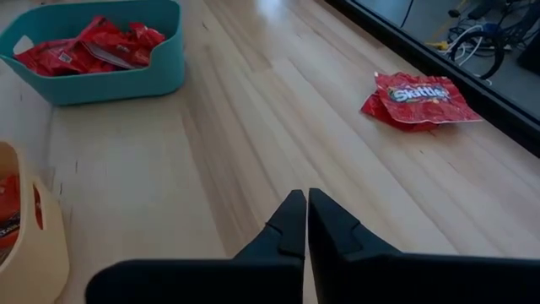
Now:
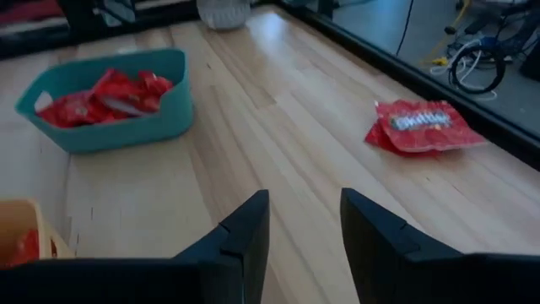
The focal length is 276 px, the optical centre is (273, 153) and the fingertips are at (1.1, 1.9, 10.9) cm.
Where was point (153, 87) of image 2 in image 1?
[144, 39]
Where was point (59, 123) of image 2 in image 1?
[40, 70]
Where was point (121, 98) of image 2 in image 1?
[109, 48]
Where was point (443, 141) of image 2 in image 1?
[440, 116]
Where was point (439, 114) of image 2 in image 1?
[438, 89]
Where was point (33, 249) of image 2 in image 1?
[14, 194]
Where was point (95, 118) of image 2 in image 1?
[81, 68]
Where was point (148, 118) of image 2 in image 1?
[138, 72]
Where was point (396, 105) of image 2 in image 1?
[396, 78]
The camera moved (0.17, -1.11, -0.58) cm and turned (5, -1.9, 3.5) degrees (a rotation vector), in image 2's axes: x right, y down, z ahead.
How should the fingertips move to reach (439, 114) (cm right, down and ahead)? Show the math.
In image 1: (438, 89)
Lens distortion: small, but the point shifts too little to triangulate reliably
Estimated depth ≈ 27.7 cm
Right of the camera ≈ 16.9 cm
Down from the camera ≈ -4.0 cm
From the fingertips = (right, down, depth) − fingertips = (16.9, -4.0, 27.7) − (1.1, 1.9, 10.9) = (15.8, -5.9, 16.8) cm
If I closed now, would that point be between the fingertips? no
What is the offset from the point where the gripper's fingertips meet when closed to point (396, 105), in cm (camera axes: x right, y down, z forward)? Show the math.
In image 1: (396, 78)
Lens distortion: small, but the point shifts too little to triangulate reliably
Estimated depth ≈ 29.6 cm
Right of the camera ≈ 13.4 cm
Down from the camera ≈ -5.2 cm
From the fingertips = (right, down, depth) − fingertips = (13.4, -5.2, 29.6) − (1.1, 1.9, 10.9) = (12.3, -7.1, 18.7) cm
If I closed now, would that point be between the fingertips? no
